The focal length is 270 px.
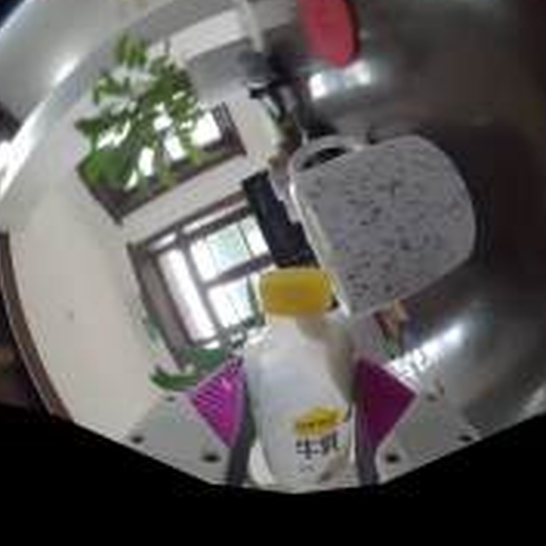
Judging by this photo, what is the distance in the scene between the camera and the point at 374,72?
13.3 centimetres

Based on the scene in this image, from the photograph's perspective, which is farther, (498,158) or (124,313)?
(124,313)

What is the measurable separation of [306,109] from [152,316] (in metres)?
3.701

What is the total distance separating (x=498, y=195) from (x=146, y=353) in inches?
160.03

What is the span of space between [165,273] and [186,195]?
1.226m

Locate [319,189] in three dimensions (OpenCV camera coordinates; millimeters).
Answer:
(22, -41, 127)

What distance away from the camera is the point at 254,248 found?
3752 mm

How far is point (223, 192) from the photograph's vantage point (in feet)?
11.012

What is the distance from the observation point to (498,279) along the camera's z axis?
111 mm

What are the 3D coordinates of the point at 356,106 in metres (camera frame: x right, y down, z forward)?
(0.069, -0.141, 0.189)

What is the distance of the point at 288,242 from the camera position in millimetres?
1011

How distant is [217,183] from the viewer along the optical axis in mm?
3343

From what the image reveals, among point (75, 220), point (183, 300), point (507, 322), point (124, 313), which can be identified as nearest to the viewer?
point (507, 322)

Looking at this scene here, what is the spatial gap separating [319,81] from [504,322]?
0.283m

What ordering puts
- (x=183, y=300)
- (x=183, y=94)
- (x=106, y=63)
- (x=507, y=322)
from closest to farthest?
(x=507, y=322) < (x=183, y=94) < (x=106, y=63) < (x=183, y=300)

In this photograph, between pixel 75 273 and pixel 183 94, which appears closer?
pixel 183 94

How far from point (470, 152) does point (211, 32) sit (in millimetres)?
1388

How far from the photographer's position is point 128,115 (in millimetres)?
575

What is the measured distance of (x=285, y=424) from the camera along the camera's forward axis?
11.1cm

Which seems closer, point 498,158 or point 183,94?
point 498,158

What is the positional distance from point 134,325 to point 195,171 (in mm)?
2310

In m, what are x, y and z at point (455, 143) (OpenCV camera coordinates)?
(0.092, -0.064, 0.102)

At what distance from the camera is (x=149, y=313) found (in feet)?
11.464
